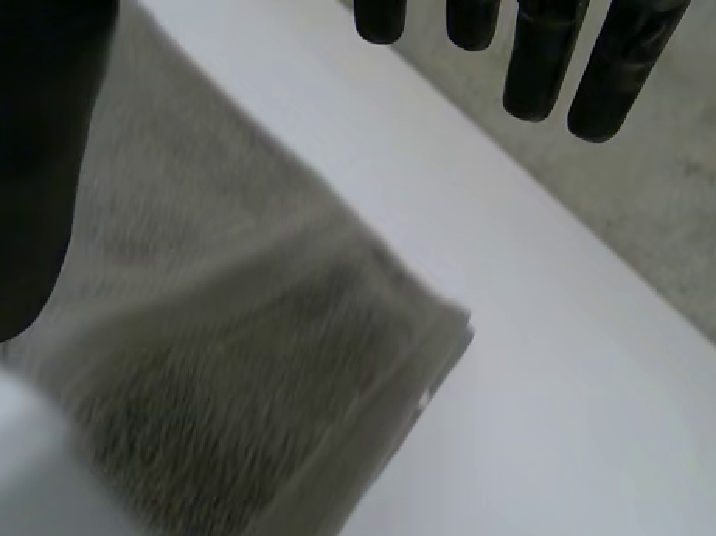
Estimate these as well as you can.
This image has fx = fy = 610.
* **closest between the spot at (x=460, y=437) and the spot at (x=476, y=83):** spot at (x=460, y=437)
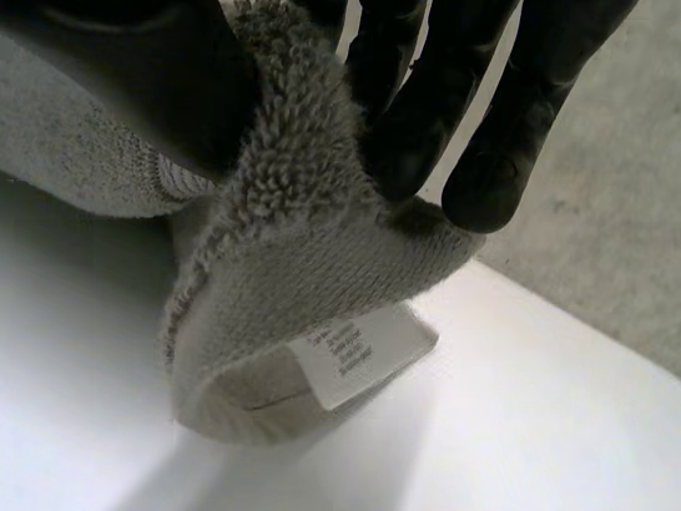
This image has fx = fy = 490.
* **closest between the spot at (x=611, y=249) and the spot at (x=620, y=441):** spot at (x=620, y=441)
